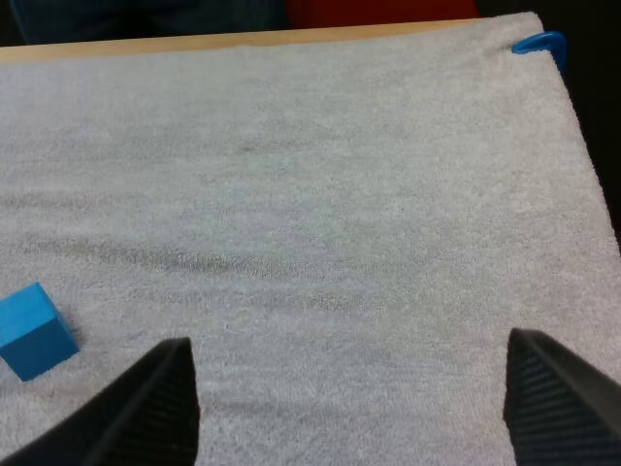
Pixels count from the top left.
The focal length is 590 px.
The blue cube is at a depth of 14.6 in.
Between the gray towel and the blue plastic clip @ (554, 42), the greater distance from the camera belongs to the blue plastic clip.
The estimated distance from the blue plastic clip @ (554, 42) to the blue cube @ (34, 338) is 21.6 in.
